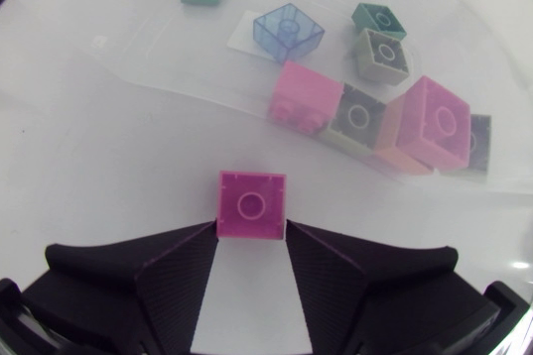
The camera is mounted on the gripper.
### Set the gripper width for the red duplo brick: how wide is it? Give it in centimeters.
My estimate is 3.8 cm.

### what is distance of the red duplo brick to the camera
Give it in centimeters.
Looks like 12.7 cm.

